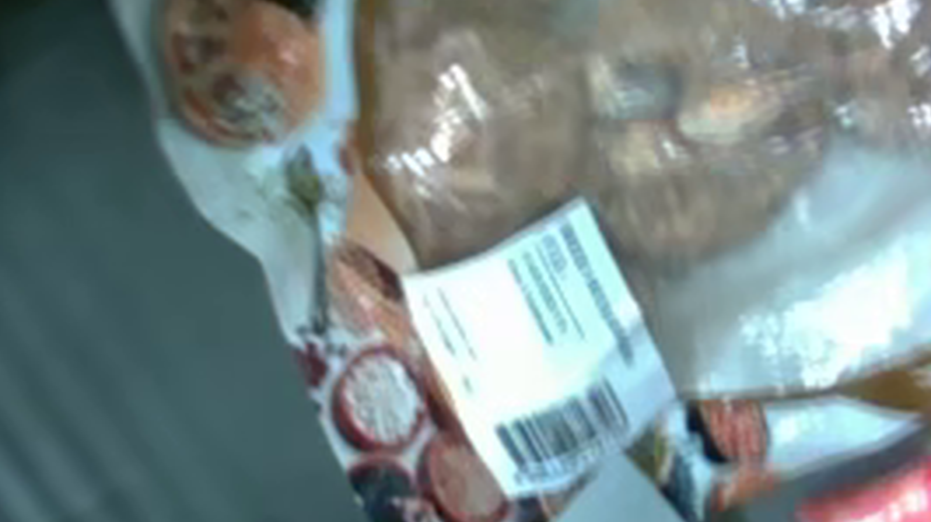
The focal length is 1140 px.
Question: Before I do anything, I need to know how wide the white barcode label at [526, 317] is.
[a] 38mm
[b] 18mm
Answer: [a]

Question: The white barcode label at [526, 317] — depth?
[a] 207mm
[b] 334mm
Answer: [a]

